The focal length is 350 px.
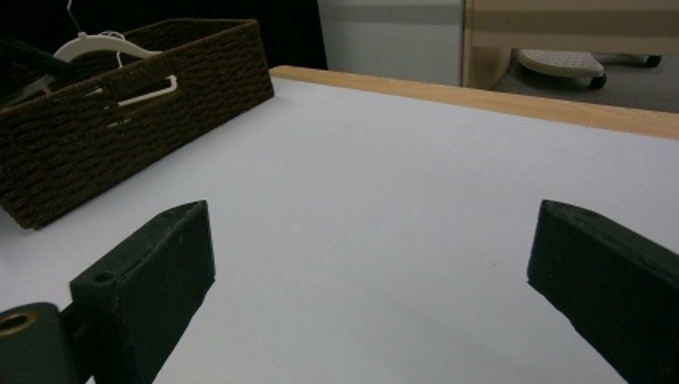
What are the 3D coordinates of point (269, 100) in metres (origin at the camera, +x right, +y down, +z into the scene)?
(-0.113, -0.151, 0.572)

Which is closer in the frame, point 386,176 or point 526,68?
point 386,176

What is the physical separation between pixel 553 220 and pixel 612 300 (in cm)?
2.0

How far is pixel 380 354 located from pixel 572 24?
1402 millimetres

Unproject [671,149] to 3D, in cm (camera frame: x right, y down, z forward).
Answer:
(30.1, -3.8, 31.3)

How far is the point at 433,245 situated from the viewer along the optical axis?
278 mm

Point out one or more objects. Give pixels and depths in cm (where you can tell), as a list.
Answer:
- basket (120, 120): 41.7 cm
- hanger hook (96, 44)

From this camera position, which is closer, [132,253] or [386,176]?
[132,253]

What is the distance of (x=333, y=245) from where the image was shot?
0.29 m

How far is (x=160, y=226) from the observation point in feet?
0.25

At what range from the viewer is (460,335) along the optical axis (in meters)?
0.22

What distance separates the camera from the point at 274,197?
363mm

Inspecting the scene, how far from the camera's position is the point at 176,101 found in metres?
0.46

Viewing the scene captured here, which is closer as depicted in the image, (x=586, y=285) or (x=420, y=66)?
(x=586, y=285)

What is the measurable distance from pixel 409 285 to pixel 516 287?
0.237 ft

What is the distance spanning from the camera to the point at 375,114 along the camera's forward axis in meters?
0.47

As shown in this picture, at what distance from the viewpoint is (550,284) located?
0.09 m

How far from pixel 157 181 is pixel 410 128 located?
318mm
